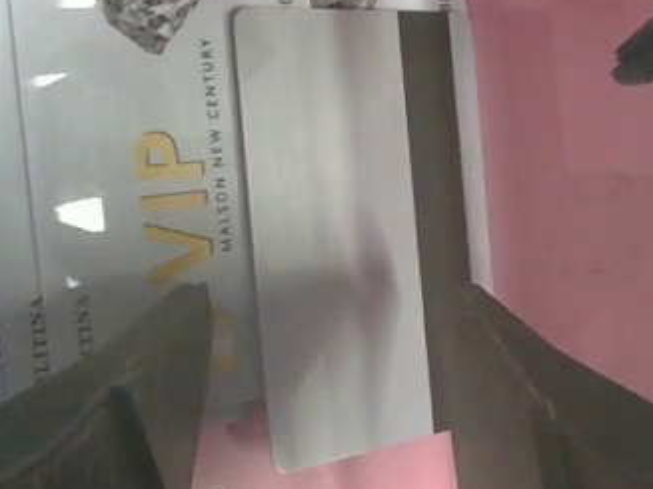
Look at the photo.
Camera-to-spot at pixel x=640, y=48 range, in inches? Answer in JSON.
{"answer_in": 3.9}
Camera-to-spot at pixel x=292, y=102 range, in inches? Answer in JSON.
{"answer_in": 6.2}
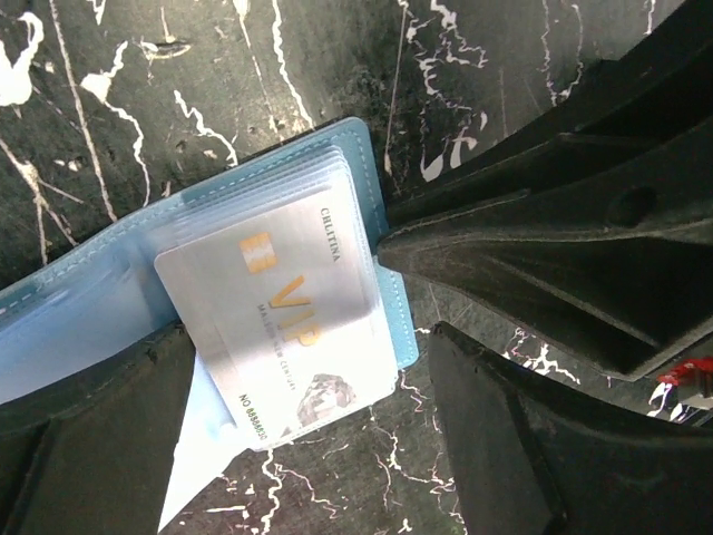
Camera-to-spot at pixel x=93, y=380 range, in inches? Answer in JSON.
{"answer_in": 3.5}
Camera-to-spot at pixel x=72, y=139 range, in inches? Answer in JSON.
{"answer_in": 4.3}
